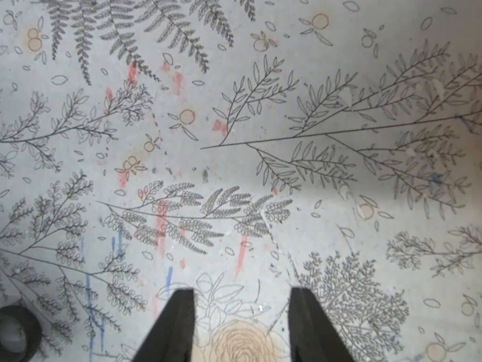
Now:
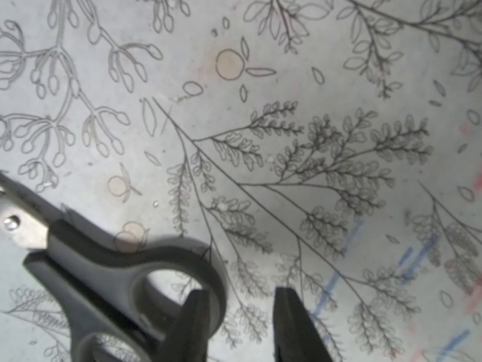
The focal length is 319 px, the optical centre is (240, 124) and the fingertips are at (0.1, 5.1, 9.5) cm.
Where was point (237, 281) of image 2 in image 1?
[43, 309]
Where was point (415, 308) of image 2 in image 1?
[135, 270]
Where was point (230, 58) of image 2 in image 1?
out of view
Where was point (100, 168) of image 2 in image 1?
out of view
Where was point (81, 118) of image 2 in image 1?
out of view
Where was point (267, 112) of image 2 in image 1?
[14, 210]
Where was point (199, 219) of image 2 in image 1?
[10, 285]
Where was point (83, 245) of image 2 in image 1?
out of view
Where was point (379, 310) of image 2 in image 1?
[119, 283]
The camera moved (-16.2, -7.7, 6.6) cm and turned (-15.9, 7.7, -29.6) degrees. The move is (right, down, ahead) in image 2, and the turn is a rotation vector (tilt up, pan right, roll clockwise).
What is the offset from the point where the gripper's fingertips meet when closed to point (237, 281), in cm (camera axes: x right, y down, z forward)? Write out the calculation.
In image 1: (43, 309)
Lens distortion: small
Without the rotation = (43, 309) rotated by (15.9, -7.7, 29.6) degrees = (-51, 91)
Shift in x = -51 - 237 = -288 px
Pixels from centre = -51 - 240 = -291 px
Depth = (focal length × move right - pixels from centre × move ahead) / shift = (319 × (-16.2) - (-291) × 6.6) / (-288) = (-5167.8 - (-1920.6)) / (-288) = -3247.2 / (-288) = 11.3 cm
Right of the camera ≈ -0.1 cm
Down from the camera ≈ 5.2 cm
From the fingertips = (right, down, depth) - fingertips = (-0.1, 5.2, 11.3) - (0.1, 5.1, 9.5) = (-0.2, 0.1, 1.8) cm
If I closed now, would that point be between the fingertips? no
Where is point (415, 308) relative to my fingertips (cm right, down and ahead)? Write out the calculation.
In image 1: (135, 270)
Lens distortion: small
Without the rotation = (135, 270) rotated by (15.9, -7.7, 29.6) degrees = (57, 102)
Shift in x = 57 - 415 = -358 px
Pixels from centre = 57 - 240 = -183 px
Depth = (focal length × move right - pixels from centre × move ahead) / shift = (319 × (-16.2) - (-183) × 6.6) / (-358) = (-5167.8 - (-1207.8)) / (-358) = -3960 / (-358) = 11.1 cm
Right of the camera ≈ 6.1 cm
Down from the camera ≈ 6.0 cm
From the fingertips = (right, down, depth) - fingertips = (6.1, 6.0, 11.1) - (0.1, 5.1, 9.5) = (6.0, 0.9, 1.6) cm
If I closed now, would that point be between the fingertips? no
